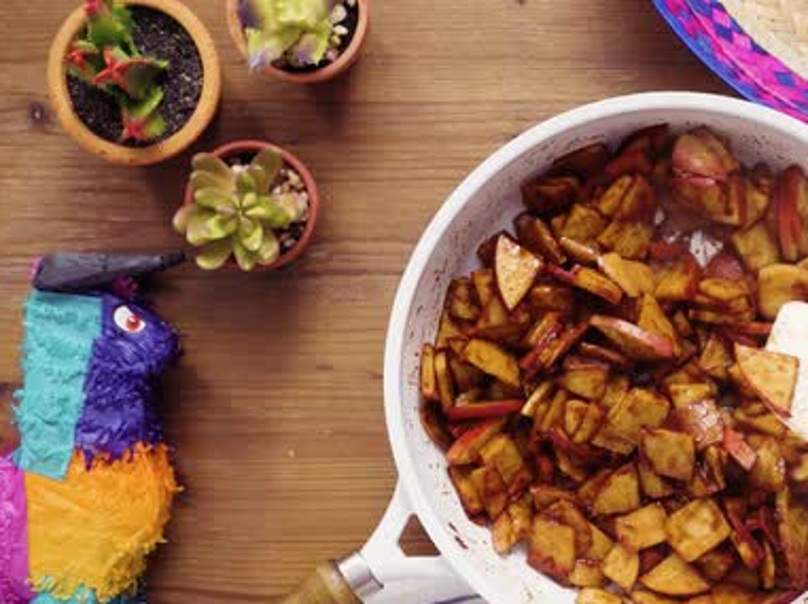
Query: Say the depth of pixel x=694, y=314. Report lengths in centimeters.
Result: 87.1 centimetres.
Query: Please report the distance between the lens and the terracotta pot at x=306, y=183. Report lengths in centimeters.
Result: 88.1 centimetres.
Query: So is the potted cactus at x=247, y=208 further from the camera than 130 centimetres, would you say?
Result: No.
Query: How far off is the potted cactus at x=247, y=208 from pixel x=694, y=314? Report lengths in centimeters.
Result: 21.7 centimetres.
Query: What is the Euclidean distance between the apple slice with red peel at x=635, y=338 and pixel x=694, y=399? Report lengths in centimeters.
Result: 4.3 centimetres.
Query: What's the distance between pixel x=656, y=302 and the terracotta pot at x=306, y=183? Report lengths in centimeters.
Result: 18.1 centimetres.
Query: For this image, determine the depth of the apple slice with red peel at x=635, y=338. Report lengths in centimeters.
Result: 84.3 centimetres.
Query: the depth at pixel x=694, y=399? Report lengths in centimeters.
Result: 85.8 centimetres.
